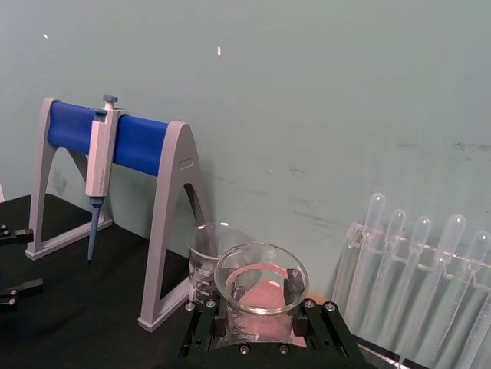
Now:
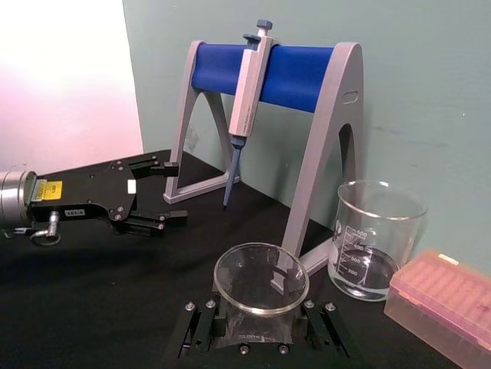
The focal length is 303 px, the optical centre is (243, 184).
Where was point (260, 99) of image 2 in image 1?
[113, 161]
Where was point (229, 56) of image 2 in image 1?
[82, 118]
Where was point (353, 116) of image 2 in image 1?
[192, 176]
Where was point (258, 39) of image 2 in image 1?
[105, 113]
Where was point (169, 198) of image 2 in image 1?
[32, 255]
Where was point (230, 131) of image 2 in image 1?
[86, 192]
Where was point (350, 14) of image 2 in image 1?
[187, 87]
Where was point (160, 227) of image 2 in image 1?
[11, 302]
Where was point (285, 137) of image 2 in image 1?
[149, 183]
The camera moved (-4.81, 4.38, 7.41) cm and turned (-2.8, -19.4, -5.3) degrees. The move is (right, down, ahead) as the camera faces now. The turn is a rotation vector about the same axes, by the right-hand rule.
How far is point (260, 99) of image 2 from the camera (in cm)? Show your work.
Same point in image 1: (113, 161)
Lens distortion: small
Without the rotation = (113, 161) rotated by (2.8, 19.4, 5.3) degrees = (225, 142)
Parallax in y = 142 - 99 = 43 px
Pixels from centre = 142 - 184 = -42 px
Depth = (focal length · move down - pixels from centre · move ahead) / parallax = (303 · 4.38 - (-42) · 7.41) / 43 = (1327.14 - (-311.22)) / 43 = 1638.36 / 43 = 38.1 cm
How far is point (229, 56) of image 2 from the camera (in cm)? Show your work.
Same point in image 1: (82, 118)
Lens distortion: small
Without the rotation = (82, 118) rotated by (2.8, 19.4, 5.3) degrees = (203, 101)
Parallax in y = 101 - 56 = 45 px
Pixels from centre = 101 - 184 = -83 px
Depth = (focal length · move down - pixels from centre · move ahead) / parallax = (303 · 4.38 - (-83) · 7.41) / 45 = (1327.14 - (-615.03)) / 45 = 1942.17 / 45 = 43.2 cm
